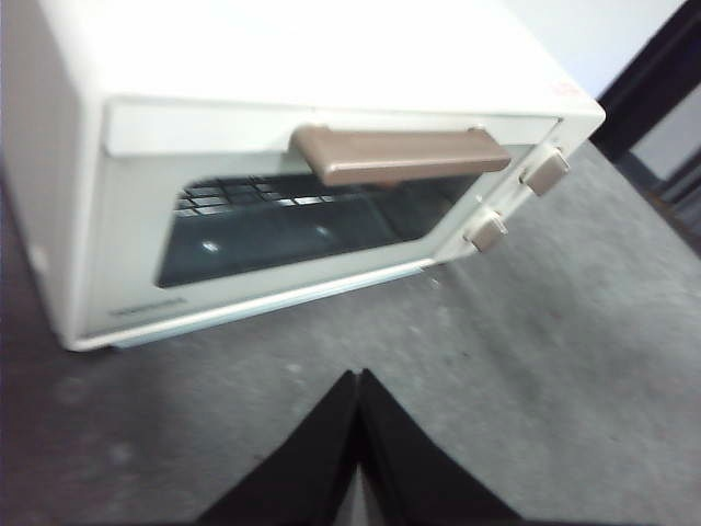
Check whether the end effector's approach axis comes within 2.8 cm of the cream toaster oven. no
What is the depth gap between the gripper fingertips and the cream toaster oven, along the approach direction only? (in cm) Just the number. 10.7
